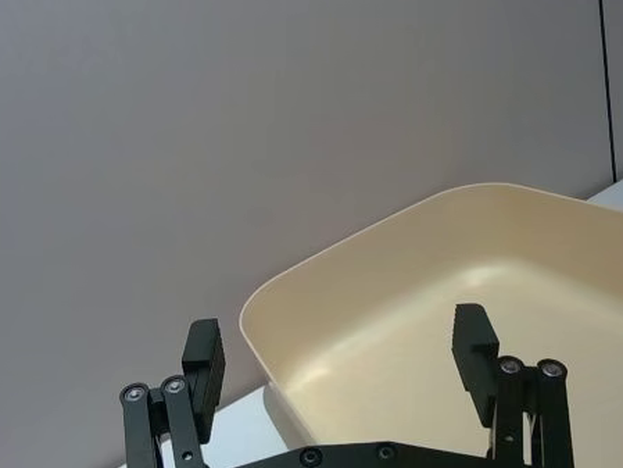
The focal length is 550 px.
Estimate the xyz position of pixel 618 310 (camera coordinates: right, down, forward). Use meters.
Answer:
(0.210, 0.052, 0.372)

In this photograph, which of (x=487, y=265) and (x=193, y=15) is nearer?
(x=193, y=15)

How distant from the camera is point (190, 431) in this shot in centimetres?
14.4

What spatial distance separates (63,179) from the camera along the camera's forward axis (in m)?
0.318

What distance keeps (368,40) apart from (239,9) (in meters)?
0.099

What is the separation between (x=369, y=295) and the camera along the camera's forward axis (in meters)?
0.430

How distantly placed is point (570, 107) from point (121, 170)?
0.407 m

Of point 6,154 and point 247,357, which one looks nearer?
point 6,154

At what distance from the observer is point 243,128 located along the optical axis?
1.187ft

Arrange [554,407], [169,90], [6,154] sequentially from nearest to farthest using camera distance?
[554,407] → [6,154] → [169,90]

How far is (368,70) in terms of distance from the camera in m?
0.394

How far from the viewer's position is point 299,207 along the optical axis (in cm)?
40.1

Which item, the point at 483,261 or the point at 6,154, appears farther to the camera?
the point at 483,261

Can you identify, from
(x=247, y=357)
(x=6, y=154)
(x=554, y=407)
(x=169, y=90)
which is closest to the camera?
(x=554, y=407)

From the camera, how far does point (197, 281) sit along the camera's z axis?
380mm

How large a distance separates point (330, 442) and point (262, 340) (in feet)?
0.278

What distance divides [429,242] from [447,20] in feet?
0.569

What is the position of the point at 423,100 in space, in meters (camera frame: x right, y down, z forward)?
(0.088, -0.104, 0.426)

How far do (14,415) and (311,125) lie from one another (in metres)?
0.273

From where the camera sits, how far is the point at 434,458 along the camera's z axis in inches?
4.75

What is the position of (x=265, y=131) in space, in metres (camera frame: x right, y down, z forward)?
(-0.031, -0.070, 0.370)

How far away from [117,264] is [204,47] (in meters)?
0.147

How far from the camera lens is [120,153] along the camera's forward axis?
329mm
